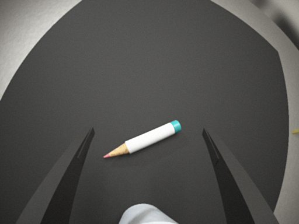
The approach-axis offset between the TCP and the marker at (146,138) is 0.050 m.
